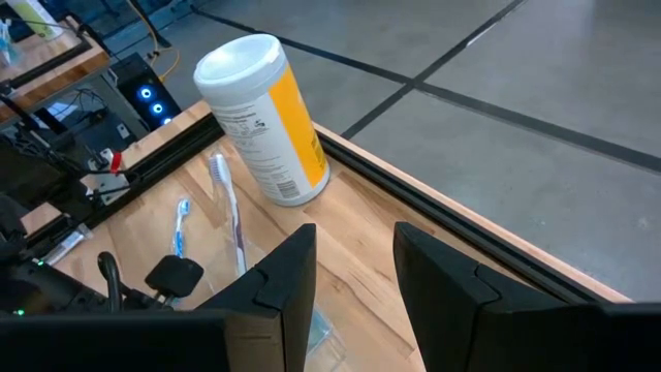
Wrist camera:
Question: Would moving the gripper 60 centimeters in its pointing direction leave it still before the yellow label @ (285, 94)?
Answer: no

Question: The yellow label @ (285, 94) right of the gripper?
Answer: no

